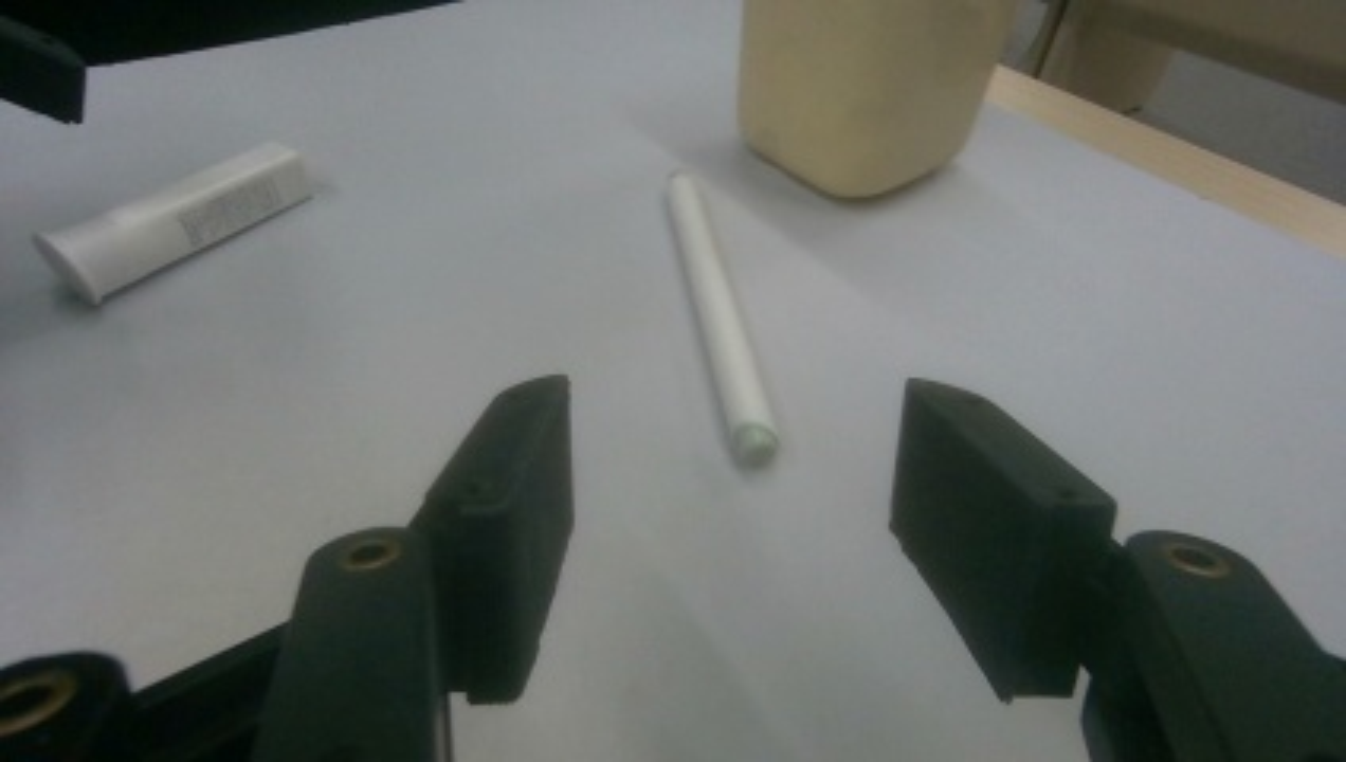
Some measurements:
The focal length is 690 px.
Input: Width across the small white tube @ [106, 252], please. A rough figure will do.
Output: 0.02 m
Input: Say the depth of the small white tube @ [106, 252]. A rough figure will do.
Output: 0.23 m
